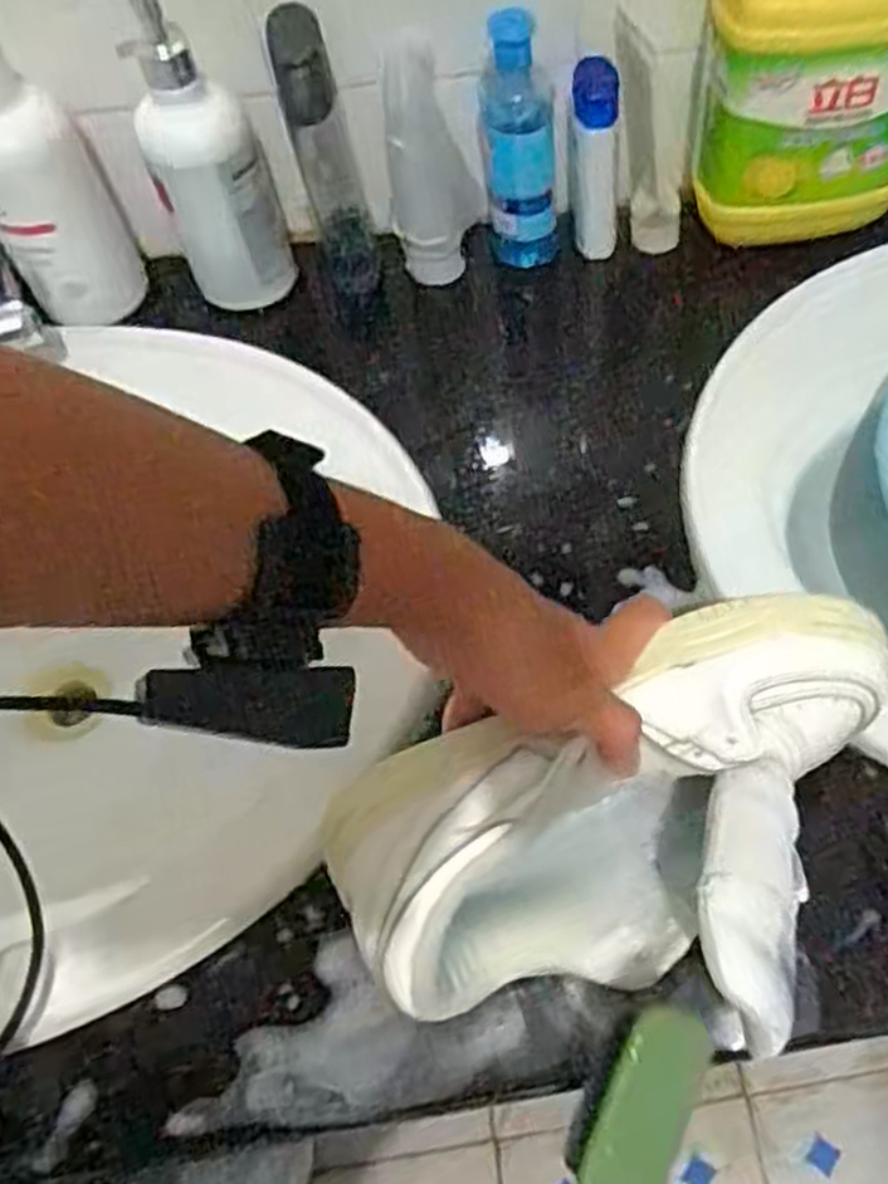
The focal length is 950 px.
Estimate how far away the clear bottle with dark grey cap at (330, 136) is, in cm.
60.3
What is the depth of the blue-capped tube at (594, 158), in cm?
63.3
